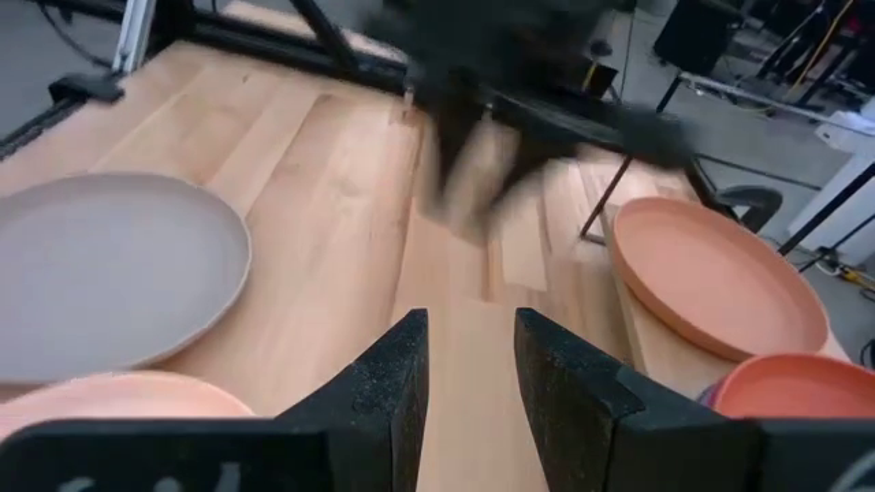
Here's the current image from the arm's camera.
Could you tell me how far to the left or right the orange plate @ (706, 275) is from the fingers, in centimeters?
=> right: 23.6 cm
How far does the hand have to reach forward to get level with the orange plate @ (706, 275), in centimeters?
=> 27.2 cm
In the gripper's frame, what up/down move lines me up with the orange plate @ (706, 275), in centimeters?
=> down: 10.9 cm
